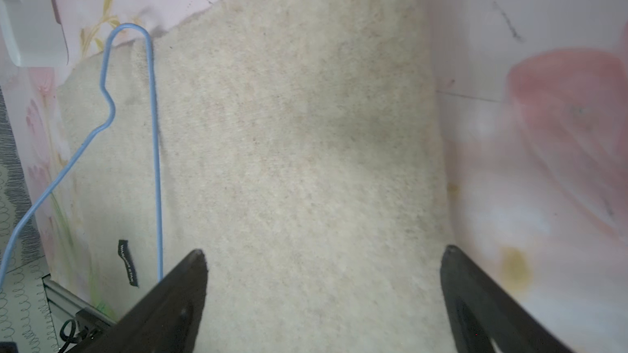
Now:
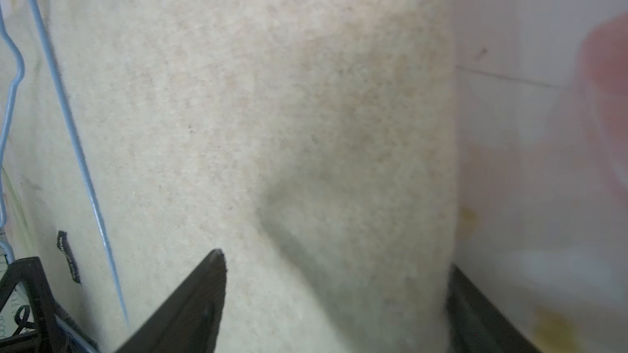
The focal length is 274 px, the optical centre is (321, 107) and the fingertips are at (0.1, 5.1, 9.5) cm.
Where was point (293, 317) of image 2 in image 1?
[337, 272]
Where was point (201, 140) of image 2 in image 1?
[263, 149]
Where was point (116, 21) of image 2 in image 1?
[195, 66]
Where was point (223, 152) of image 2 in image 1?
[281, 156]
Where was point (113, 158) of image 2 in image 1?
[183, 170]
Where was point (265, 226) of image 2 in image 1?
[314, 206]
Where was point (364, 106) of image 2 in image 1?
[384, 116]
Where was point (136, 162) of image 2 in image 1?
[205, 171]
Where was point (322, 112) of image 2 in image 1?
[358, 121]
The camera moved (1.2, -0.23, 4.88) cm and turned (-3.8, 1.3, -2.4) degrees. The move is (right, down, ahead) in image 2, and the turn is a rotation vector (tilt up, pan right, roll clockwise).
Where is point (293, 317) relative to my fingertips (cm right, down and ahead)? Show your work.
In image 1: (337, 272)
Lens distortion: small
Corrected for the turn = (337, 272) rotated by (3.8, -1.3, 2.4) degrees = (324, 248)
Shift in y = 248 - 317 = -69 px
Pixels from centre = 248 - 107 = 141 px
Depth = (focal length * move down - pixels from centre * move ahead) / shift = (274 * (-0.23) - 141 * 4.88) / (-69) = (-63.02 - 688.08) / (-69) = -751.1 / (-69) = 10.9 cm
Right of the camera ~ -1.1 cm
Down from the camera ~ 7.8 cm
From the fingertips = (right, down, depth) - fingertips = (-1.1, 7.8, 10.9) - (0.1, 5.1, 9.5) = (-1.2, 2.7, 1.4) cm
Between the fingers? no
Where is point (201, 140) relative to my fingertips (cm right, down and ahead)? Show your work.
In image 1: (263, 149)
Lens distortion: small
Corrected for the turn = (263, 149) rotated by (3.8, -1.3, 2.4) degrees = (256, 128)
Shift in x = 256 - 201 = 55 px
Pixels from centre = 256 - 321 = -65 px
Depth = (focal length * move right - pixels from centre * move ahead) / shift = (274 * 1.2 - (-65) * 4.88) / 55 = (328.8 - (-317.2)) / 55 = 646 / 55 = 11.7 cm
Right of the camera = (x - centre x) * depth / focal length = (201 - 321) * 11.7 / 274 = -5.1 cm
Down from the camera = (y - centre y) * depth / focal length = (140 - 107) * 11.7 / 274 = 1.4 cm
From the fingertips = (right, down, depth) - fingertips = (-5.1, 1.4, 11.7) - (0.1, 5.1, 9.5) = (-5.2, -3.7, 2.2) cm
Between the fingers? no
